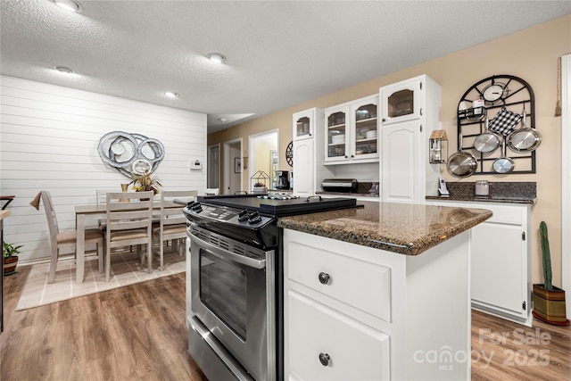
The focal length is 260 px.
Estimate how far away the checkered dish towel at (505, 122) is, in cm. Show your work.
Edge pixels: (512, 111), (496, 133)
Real span ≈ 25.1 cm
Span in pixels = sqrt((512 - 496)^2 + (133 - 111)^2) = 27 px
Distance from the camera = focal length * real span / span in pixels = 260 * 25.1 / 27 = 241.7 cm
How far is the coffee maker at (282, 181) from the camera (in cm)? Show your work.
Edge pixels: (282, 170), (282, 189)
Real span ≈ 33.8 cm
Span in pixels = 189 - 170 = 19 px
Distance from the camera = focal length * real span / span in pixels = 260 * 33.8 / 19 = 462.5 cm
